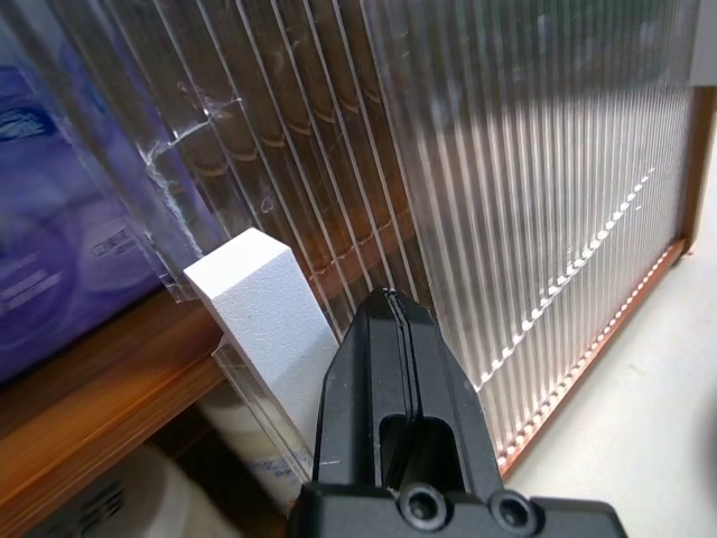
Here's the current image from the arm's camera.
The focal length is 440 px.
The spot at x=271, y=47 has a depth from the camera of 11 cm.
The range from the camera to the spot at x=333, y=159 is 13 cm.
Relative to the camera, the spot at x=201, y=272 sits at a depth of 9 cm.
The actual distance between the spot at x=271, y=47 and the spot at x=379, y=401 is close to 9 cm.
